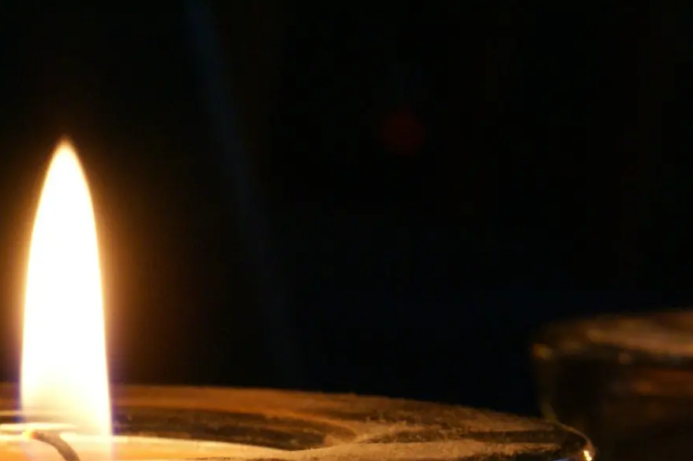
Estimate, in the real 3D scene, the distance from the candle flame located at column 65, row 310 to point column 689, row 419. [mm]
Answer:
Roughly 84 mm
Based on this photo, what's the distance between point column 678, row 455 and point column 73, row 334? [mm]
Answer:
Roughly 85 mm
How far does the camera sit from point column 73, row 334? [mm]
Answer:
Roughly 275 mm
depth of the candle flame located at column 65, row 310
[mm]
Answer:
Roughly 276 mm
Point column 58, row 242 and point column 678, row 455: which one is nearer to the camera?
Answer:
Point column 58, row 242
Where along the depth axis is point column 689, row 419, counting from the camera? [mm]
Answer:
Roughly 323 mm
